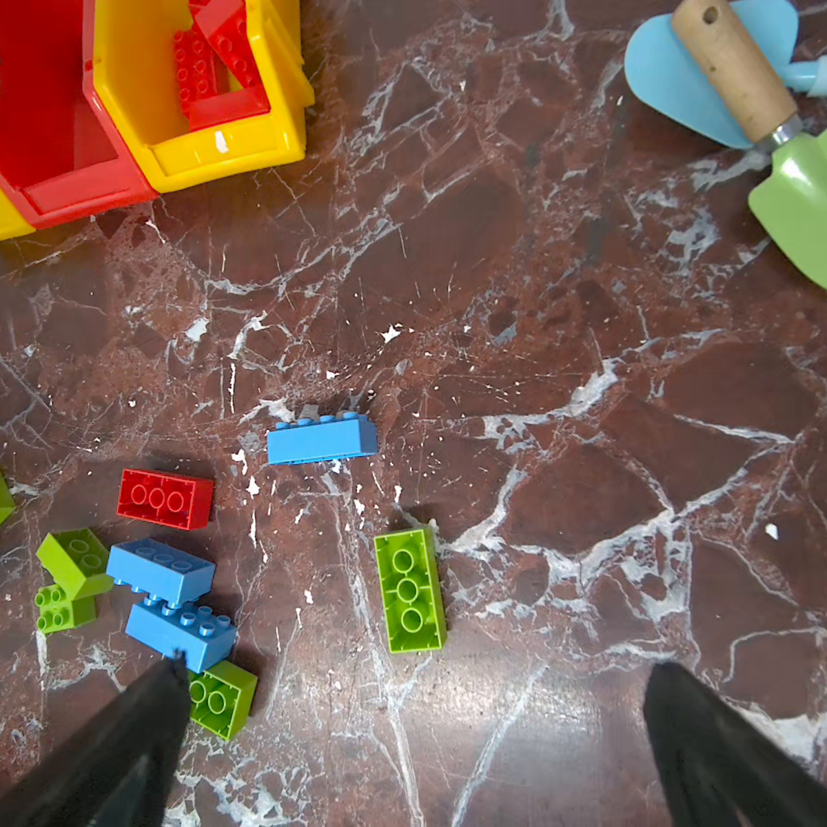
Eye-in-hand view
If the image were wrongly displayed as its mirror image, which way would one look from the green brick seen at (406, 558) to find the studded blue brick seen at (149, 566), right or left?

right

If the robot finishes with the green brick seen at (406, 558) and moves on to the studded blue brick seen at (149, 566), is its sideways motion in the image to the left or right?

left

